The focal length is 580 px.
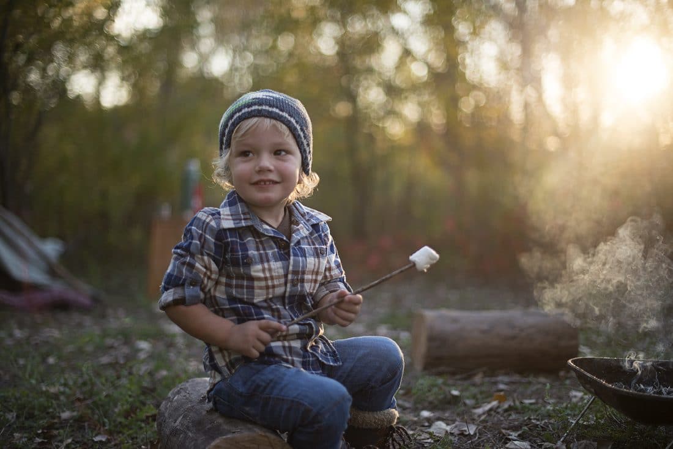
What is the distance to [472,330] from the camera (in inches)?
182

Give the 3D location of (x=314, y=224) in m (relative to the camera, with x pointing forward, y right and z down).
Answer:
(2.65, -0.10, 0.00)

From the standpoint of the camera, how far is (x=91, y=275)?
30.8ft

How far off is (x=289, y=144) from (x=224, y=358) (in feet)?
3.04

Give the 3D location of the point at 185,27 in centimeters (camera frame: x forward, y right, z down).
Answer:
(1073, -278, -363)

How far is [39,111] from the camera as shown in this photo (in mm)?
7586

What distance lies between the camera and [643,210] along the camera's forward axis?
6.48 meters

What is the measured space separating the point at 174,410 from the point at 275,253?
2.98ft

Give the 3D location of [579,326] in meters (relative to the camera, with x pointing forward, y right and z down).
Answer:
(4.85, 2.02, 0.85)

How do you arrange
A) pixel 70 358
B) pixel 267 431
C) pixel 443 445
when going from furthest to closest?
pixel 70 358 > pixel 443 445 > pixel 267 431

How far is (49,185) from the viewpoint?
9.51 meters

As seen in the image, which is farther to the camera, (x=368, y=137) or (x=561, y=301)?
(x=368, y=137)

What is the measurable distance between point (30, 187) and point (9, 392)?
652 cm

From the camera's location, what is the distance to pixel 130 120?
34.0 ft

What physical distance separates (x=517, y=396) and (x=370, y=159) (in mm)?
9614

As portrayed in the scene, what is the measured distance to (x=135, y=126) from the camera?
34.4 ft

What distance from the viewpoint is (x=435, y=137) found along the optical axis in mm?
11969

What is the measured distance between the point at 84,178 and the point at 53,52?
3.32m

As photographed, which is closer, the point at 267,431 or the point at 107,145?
the point at 267,431

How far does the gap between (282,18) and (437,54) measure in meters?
3.35

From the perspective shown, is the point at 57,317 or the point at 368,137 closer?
the point at 57,317

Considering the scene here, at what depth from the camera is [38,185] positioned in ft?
31.1

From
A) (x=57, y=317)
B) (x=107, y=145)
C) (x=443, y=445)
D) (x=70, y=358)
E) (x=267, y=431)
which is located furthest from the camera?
(x=107, y=145)
